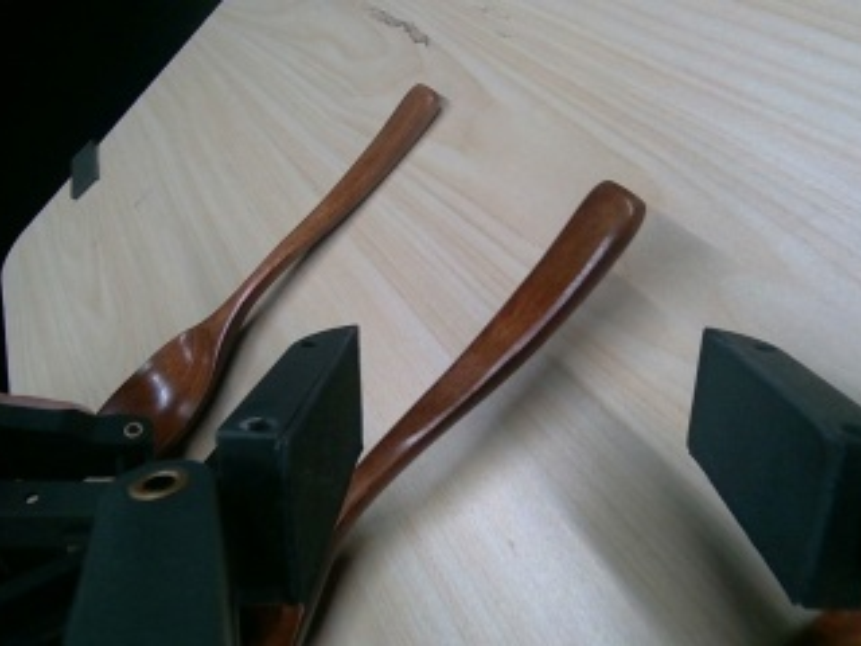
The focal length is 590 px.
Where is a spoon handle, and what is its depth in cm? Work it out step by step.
Location: (421, 103)
Opposite edges: (221, 334), (434, 92)
Size in the image = √((434 − 221)² + (334 − 92)²) = 322 px
True size ≈ 11.6 cm
Depth = focal length × true size / size in the image = 590 × 11.6 / 322 = 21.3 cm
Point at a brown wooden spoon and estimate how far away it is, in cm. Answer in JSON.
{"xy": [162, 394], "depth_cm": 20.6}
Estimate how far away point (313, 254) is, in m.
0.216
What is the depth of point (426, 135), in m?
0.211
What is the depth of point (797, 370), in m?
0.080
